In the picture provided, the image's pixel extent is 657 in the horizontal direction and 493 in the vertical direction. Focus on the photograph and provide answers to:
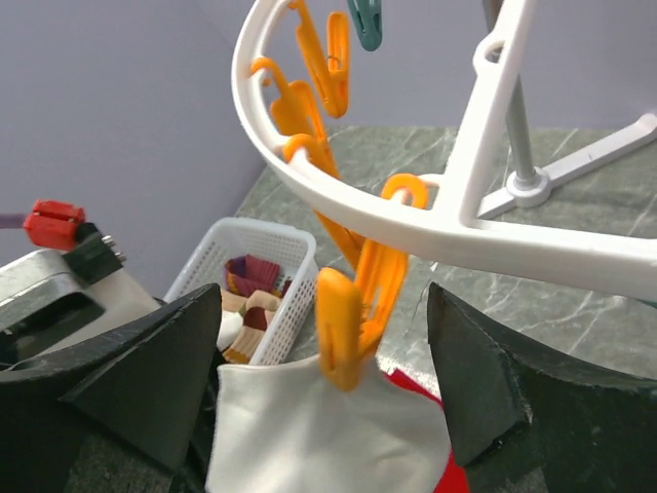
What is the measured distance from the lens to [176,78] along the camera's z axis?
2.699 feet

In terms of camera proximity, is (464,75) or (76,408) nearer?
(76,408)

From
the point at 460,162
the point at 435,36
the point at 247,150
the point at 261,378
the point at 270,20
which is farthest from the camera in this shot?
the point at 247,150

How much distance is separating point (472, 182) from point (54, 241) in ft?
0.555

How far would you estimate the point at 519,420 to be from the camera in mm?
72

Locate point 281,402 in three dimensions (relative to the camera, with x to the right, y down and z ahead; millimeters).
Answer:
(-21, 59, 151)

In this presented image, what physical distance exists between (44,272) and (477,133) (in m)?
0.168

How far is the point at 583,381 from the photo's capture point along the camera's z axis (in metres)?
0.063

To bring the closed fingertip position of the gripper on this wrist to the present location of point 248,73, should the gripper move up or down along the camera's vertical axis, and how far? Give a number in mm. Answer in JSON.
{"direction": "up", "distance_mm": 95}

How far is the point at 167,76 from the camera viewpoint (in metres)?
0.809

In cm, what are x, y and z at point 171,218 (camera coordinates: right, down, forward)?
(-35.5, -5.6, 86.8)

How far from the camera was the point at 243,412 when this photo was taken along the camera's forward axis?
15.5 centimetres

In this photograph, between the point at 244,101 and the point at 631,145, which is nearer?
the point at 244,101

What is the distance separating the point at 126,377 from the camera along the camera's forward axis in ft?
0.273

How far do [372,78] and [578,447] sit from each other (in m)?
0.786

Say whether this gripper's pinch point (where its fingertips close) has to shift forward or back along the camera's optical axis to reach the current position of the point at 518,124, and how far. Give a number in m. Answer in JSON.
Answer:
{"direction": "forward", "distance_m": 0.341}

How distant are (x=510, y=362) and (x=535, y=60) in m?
0.624

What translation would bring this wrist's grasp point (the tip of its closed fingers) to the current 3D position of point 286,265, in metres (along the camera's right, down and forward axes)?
(-0.084, 0.020, 0.584)

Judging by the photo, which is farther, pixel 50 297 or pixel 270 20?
pixel 270 20

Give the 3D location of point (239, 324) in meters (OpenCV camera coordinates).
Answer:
(-0.150, 0.124, 0.627)

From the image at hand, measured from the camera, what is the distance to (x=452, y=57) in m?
0.637

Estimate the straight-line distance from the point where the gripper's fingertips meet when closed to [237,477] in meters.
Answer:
0.081

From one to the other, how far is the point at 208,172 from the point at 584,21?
0.741m

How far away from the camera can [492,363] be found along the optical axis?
0.279ft

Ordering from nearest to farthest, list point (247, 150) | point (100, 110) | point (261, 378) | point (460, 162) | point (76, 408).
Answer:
point (76, 408)
point (460, 162)
point (261, 378)
point (100, 110)
point (247, 150)

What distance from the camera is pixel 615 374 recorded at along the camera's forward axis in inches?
2.79

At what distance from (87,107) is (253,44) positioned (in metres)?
0.674
